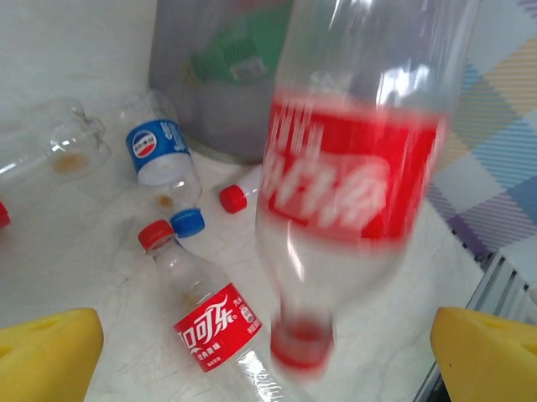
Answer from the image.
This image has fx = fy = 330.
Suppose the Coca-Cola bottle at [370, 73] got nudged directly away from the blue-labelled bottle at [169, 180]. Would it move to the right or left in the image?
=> right
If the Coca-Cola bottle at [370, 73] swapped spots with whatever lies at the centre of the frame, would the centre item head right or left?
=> right
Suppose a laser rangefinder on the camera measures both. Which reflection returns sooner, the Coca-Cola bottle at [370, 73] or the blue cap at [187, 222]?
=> the Coca-Cola bottle
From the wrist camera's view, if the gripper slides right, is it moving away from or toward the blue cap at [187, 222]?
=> away from
